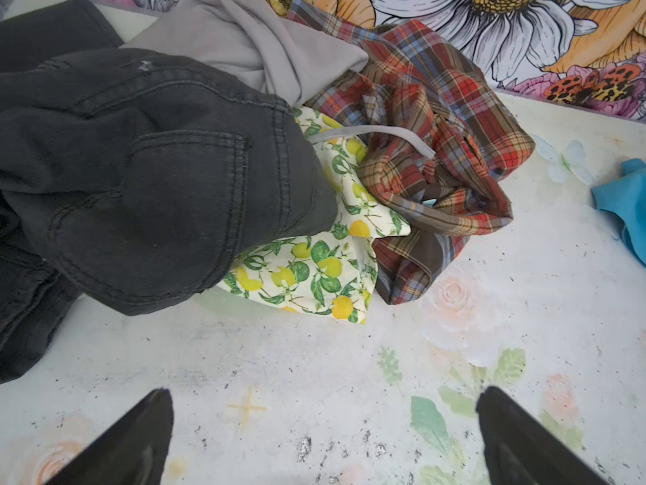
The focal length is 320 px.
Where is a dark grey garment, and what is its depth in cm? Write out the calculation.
Pixel: (149, 167)
Edge pixels: (110, 49), (113, 307)
Span in the image = sqrt((113 - 110)^2 + (307 - 49)^2) = 258 px
True span ≈ 15.3 cm
Depth = focal length * true span / span in the image = 320 * 15.3 / 258 = 19.0 cm
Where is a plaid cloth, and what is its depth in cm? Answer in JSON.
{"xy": [418, 88], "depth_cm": 30.0}
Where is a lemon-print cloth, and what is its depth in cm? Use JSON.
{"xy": [315, 272], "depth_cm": 31.9}
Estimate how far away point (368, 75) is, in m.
0.379
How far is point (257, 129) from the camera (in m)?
0.217
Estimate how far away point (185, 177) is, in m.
0.185
